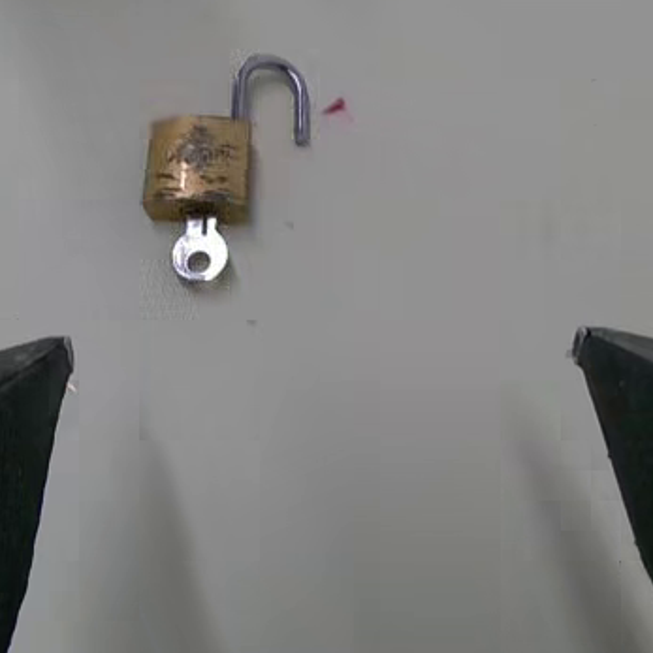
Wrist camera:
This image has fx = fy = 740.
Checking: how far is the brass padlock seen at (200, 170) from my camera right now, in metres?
0.164
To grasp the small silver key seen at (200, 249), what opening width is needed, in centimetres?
1.2
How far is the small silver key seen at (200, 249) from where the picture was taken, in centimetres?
16.5
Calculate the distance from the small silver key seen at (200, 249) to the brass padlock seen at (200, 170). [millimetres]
17
